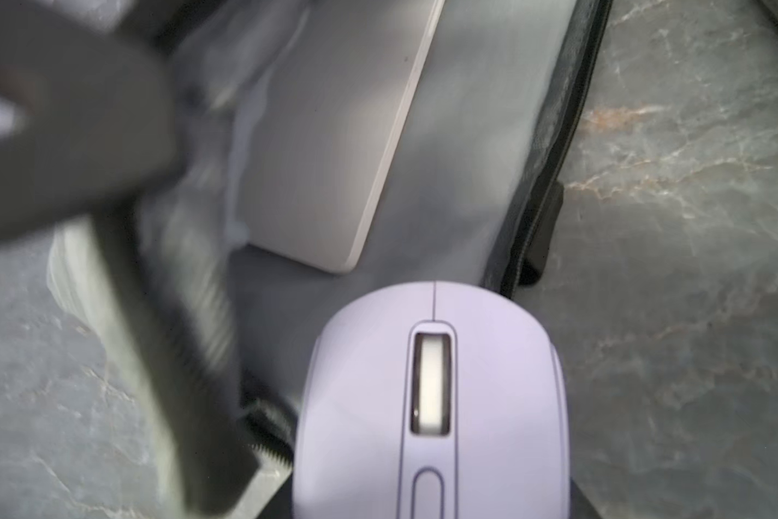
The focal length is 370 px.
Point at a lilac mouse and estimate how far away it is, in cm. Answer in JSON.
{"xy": [431, 442], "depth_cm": 6.8}
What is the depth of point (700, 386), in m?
0.143
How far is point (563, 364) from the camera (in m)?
0.161
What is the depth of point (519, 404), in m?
0.072
